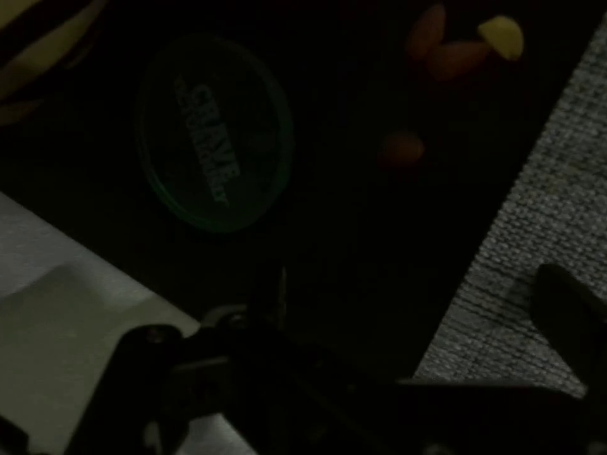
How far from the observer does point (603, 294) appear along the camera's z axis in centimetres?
15.8

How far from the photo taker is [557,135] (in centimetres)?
15.2

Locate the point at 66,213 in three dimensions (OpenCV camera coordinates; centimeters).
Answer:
(-14.6, -0.8, 29.2)

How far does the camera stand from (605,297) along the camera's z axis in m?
0.158

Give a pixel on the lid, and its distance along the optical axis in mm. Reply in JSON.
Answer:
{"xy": [215, 136], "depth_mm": 220}

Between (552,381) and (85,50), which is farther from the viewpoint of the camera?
(85,50)

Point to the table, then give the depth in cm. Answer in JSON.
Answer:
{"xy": [368, 253], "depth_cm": 19.8}

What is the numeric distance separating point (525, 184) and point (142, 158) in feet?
0.608

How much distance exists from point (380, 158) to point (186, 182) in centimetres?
10.5

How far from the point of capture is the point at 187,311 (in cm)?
26.2

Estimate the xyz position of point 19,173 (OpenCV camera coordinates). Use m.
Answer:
(-0.181, -0.035, 0.303)

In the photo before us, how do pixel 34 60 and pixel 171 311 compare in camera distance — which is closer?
pixel 34 60

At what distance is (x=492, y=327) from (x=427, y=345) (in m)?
0.029

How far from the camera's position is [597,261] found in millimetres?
156

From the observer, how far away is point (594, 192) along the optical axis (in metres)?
0.151

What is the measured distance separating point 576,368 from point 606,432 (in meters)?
0.069

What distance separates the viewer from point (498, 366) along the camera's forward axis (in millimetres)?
183

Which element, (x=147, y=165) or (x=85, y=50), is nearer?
(x=85, y=50)

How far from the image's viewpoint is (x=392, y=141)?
0.180m
